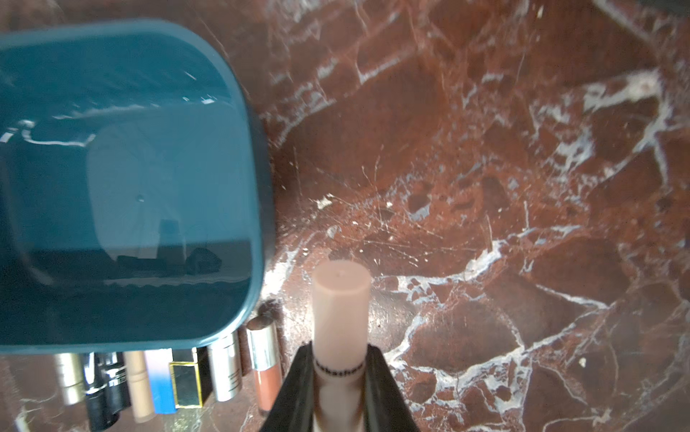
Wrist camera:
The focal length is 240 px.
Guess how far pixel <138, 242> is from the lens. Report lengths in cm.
20.3 cm
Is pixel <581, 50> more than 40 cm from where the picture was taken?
No
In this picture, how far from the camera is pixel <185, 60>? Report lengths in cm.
14.2 cm
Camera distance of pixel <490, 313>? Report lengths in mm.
198 mm
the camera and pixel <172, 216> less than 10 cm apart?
No
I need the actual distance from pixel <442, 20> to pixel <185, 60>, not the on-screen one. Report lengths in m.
0.173 m
